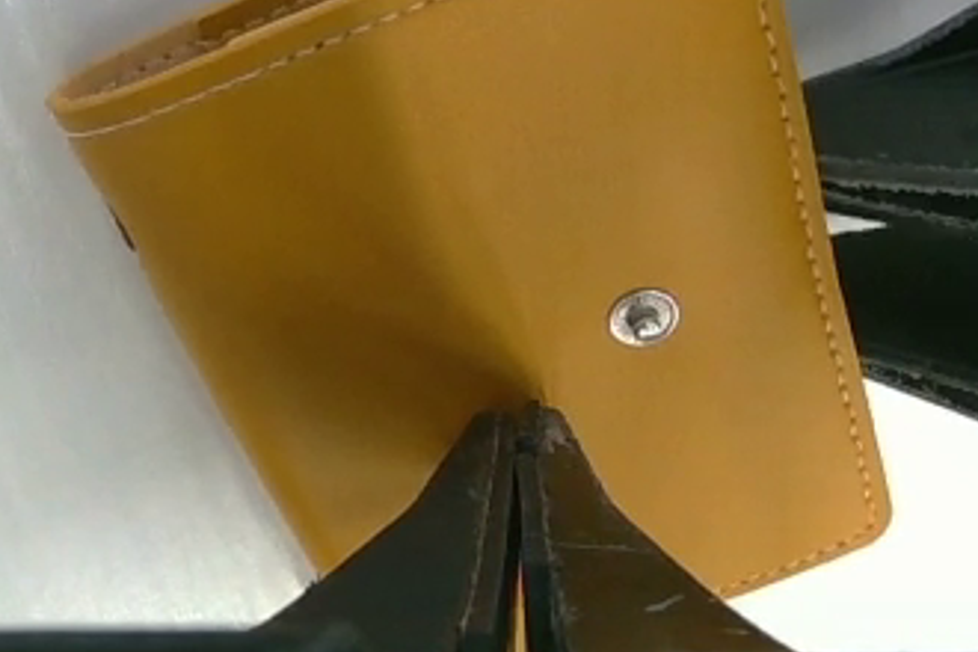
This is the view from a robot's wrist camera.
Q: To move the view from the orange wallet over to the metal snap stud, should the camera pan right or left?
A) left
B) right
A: B)
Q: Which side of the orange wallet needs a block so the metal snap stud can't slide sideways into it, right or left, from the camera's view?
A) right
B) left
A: A)
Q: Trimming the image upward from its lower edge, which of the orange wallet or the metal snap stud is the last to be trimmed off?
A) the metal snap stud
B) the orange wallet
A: B)
